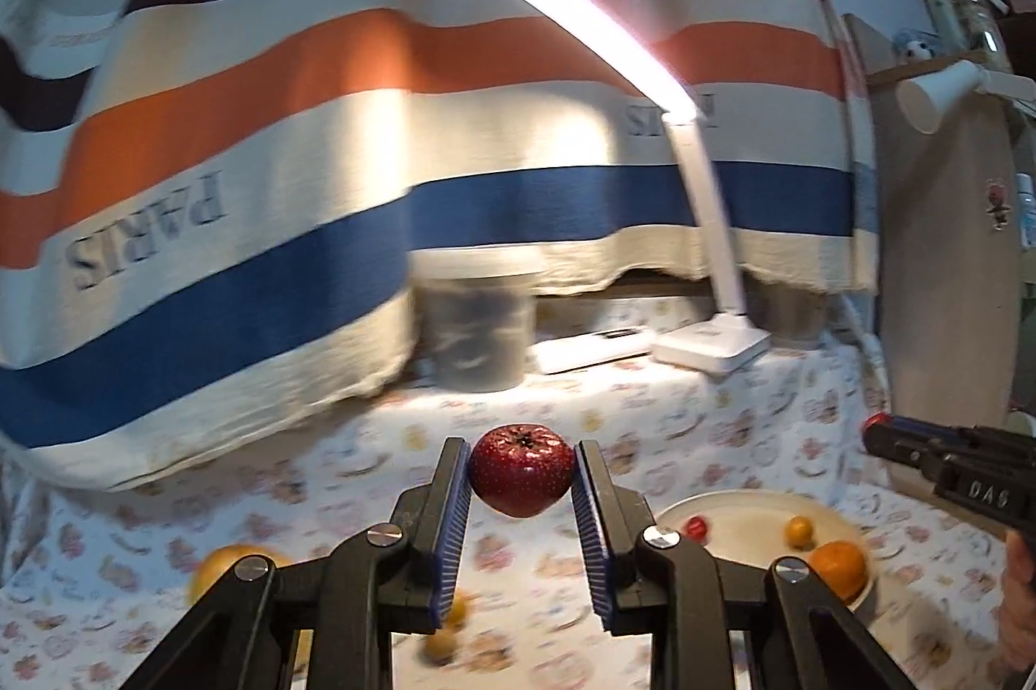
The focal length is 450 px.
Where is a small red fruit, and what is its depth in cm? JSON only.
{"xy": [520, 469], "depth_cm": 10.6}
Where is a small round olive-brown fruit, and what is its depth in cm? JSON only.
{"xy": [798, 531], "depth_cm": 28.9}
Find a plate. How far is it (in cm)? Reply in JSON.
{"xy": [745, 521], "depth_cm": 34.0}
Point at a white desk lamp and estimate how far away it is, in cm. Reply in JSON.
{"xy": [717, 345], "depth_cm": 36.4}
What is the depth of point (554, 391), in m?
0.330
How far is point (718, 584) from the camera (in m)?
0.063
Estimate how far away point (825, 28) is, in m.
0.284
